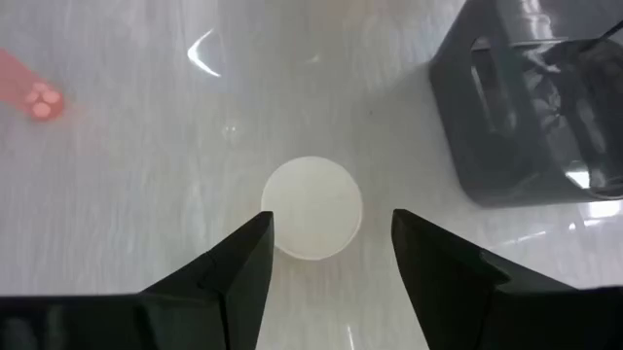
Prompt: Determine the displacement, expressed in the gripper frame, that brings the fingertips to the matt grey bin at (516, 117). Use centimeters. No need to be exact. Say it as you would aloud.
Response: nine centimetres to the right, three centimetres up, six centimetres forward

